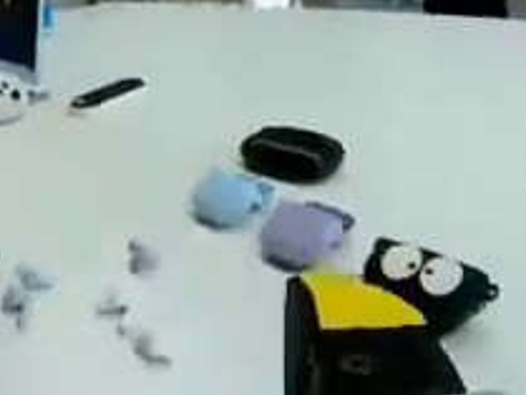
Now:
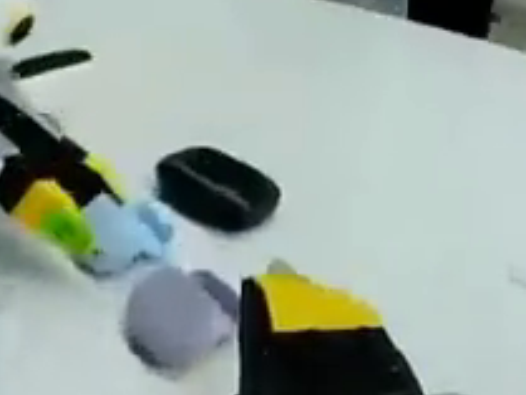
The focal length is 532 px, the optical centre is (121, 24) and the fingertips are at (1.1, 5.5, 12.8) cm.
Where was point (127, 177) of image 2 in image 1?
[216, 163]
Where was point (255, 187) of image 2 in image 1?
[322, 145]
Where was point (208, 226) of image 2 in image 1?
[292, 181]
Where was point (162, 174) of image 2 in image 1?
[245, 153]
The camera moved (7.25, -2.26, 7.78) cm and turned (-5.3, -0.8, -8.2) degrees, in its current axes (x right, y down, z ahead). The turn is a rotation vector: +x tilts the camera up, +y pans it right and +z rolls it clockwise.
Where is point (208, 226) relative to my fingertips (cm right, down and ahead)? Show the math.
Match in image 1: (292, 181)
Lens distortion: too large to triangulate
Depth ≈ 32.7 cm
Right of the camera ≈ 5.7 cm
Down from the camera ≈ 13.2 cm
From the fingertips = (right, down, depth) - fingertips = (5.7, 13.2, 32.7) - (1.1, 5.5, 12.8) = (4.6, 7.7, 19.9) cm
Between the fingers? no
